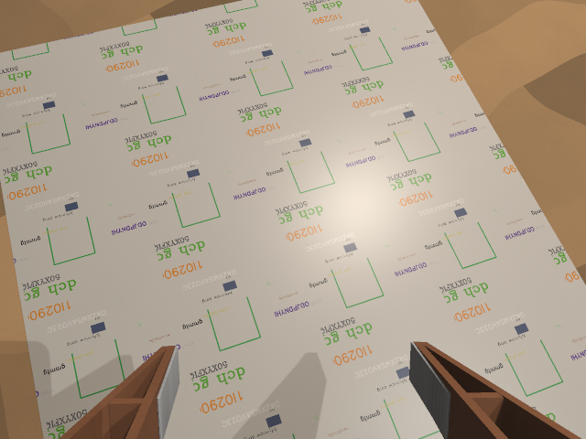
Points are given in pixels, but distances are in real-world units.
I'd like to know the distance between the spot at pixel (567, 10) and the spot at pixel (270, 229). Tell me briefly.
~19.7 centimetres
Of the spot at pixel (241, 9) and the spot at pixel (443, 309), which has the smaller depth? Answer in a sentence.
The spot at pixel (443, 309) is the nearer one.
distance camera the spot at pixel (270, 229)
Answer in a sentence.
It's about 19.3 centimetres away.
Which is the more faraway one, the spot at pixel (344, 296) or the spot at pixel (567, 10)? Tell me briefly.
The spot at pixel (567, 10), by depth.
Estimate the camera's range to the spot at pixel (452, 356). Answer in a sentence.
It's 18.4 centimetres away.
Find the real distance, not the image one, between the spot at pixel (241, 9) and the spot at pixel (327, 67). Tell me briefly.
About 5.2 centimetres apart.
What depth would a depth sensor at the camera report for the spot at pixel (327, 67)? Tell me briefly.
22.7 centimetres from the camera.
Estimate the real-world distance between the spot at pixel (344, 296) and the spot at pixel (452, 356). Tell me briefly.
Close to 4.5 centimetres.
